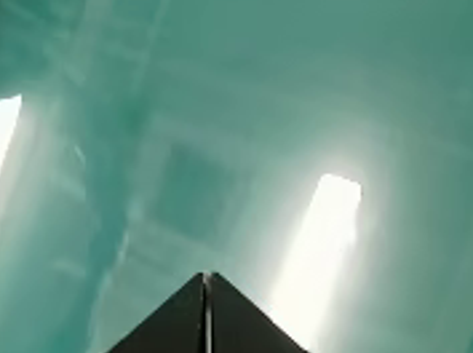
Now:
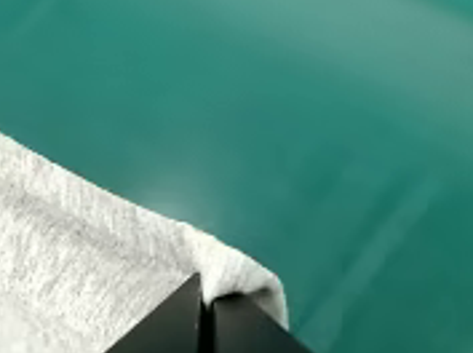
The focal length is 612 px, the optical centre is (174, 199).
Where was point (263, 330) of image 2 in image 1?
on the gripper
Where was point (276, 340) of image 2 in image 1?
on the gripper
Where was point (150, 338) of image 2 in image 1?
on the gripper
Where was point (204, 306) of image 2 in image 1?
on the gripper
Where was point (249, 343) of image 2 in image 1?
on the gripper
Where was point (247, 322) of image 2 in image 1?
on the gripper
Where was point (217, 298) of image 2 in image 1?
on the gripper
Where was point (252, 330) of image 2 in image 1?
on the gripper
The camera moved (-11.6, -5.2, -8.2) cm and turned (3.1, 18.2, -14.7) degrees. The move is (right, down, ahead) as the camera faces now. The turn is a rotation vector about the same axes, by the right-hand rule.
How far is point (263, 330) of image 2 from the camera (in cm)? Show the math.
Match in image 1: it moves with the camera, so can't triangulate
Estimated depth ≈ 12.7 cm
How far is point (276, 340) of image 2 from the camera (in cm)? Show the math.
Match in image 1: it moves with the camera, so can't triangulate
Estimated depth ≈ 12.1 cm
